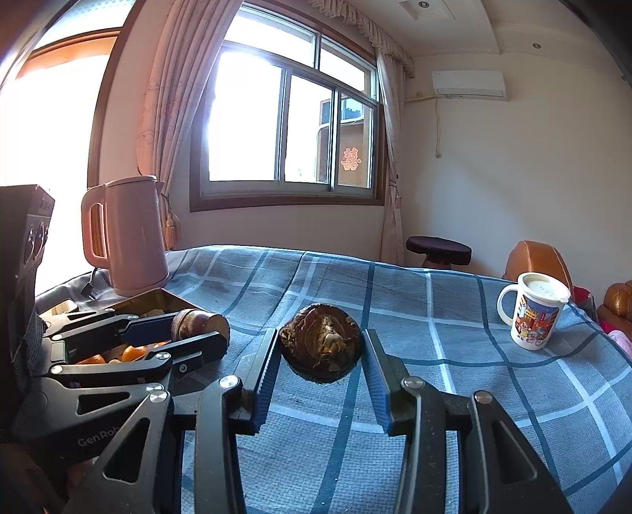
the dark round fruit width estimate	4 cm
